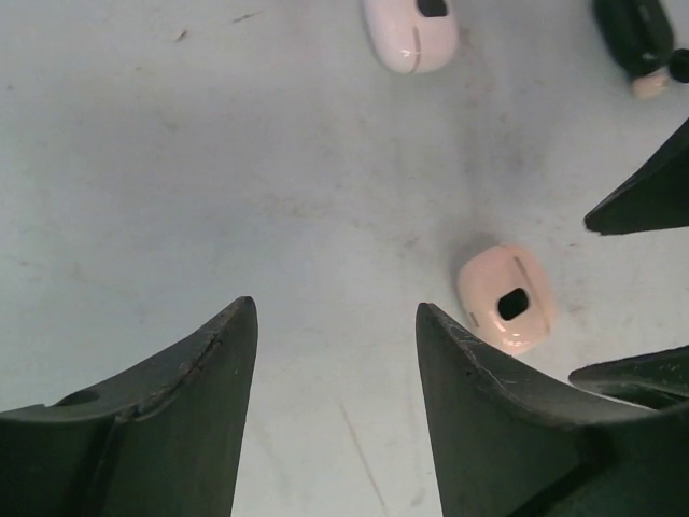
> To centre the pale nub in the photo, should the camera be panned right or left?
right
> Would shifting the gripper slightly rightward, as seen by the camera, bring it nearer to the tiny black earbud seen at (686, 64)?
yes
